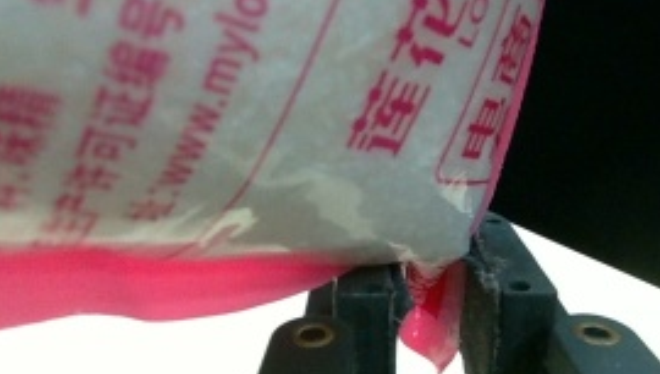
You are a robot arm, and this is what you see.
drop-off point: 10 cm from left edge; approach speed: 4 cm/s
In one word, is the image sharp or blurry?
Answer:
Blurry
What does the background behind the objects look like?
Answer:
Plain white and black areas
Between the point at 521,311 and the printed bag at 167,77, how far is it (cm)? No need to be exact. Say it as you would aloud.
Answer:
five centimetres
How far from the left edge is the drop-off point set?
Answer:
The drop-off point is set 10 cm from the left edge.
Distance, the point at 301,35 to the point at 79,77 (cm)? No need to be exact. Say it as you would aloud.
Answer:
two centimetres
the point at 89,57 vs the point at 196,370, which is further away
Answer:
the point at 196,370
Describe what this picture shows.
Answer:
A clear and pink plastic bag with pink Chinese lettering is pinched at its corner between dark gripper jaws against a white and black background.
